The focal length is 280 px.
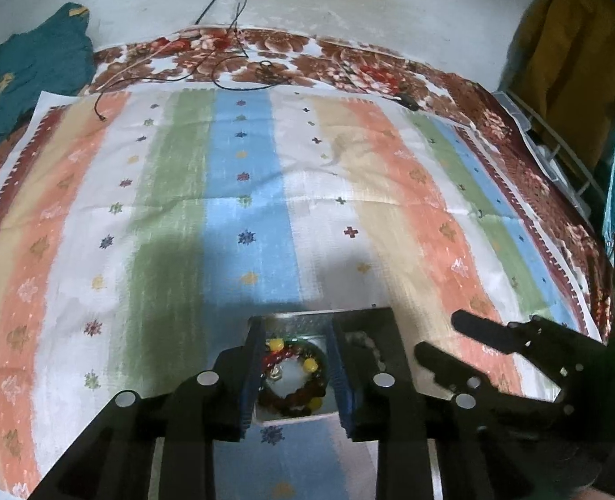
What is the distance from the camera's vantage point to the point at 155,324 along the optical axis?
0.246 m

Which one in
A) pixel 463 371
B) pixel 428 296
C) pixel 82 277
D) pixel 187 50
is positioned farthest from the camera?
pixel 187 50

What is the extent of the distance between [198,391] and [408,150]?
612 mm

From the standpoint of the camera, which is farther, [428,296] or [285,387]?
[428,296]

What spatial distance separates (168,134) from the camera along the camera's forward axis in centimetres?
42.3

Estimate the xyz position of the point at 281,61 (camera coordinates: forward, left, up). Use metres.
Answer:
(0.678, 0.072, 0.563)

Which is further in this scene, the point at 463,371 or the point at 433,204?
the point at 433,204

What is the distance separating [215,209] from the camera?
0.353 metres

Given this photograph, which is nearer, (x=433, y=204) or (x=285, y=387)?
(x=285, y=387)

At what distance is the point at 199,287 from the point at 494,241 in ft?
1.740

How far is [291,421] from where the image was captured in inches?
6.89

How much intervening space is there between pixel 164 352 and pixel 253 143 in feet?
1.200

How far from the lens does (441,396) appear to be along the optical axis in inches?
10.17

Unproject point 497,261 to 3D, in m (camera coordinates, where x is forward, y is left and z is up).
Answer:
(0.428, -0.359, -0.018)

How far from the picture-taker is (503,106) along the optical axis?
0.885 meters

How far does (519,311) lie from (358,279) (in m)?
0.323

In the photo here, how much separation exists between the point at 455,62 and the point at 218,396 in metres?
1.332

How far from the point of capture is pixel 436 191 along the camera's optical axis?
49.3cm

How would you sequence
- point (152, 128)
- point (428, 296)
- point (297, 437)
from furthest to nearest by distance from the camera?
point (152, 128)
point (428, 296)
point (297, 437)

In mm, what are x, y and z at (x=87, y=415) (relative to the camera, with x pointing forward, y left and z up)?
(168, 217, -162)

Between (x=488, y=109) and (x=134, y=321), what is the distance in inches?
50.80

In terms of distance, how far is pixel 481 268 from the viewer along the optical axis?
40.7 cm

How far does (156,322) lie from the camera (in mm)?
247
